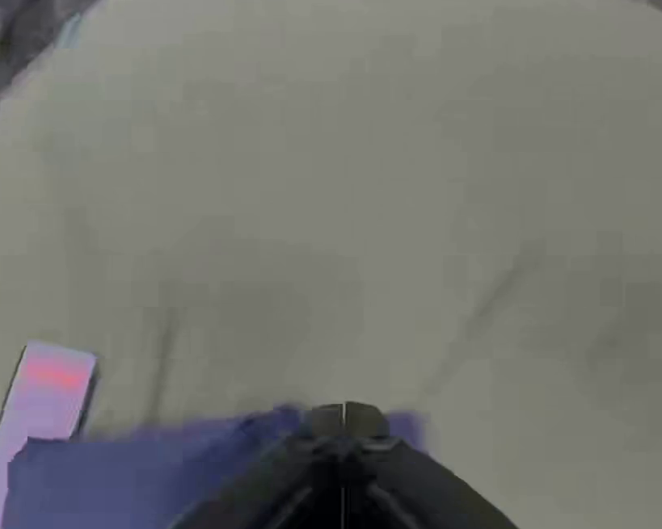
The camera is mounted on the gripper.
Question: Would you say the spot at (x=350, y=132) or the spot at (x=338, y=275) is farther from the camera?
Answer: the spot at (x=350, y=132)

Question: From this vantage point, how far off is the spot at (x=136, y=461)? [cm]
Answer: 31.7 centimeters

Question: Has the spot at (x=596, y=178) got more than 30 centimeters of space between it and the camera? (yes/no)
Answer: yes

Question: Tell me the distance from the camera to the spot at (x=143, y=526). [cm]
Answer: 28.4 centimeters

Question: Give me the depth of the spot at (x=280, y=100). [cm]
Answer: 59.9 centimeters

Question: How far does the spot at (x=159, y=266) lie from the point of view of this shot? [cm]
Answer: 43.8 centimeters

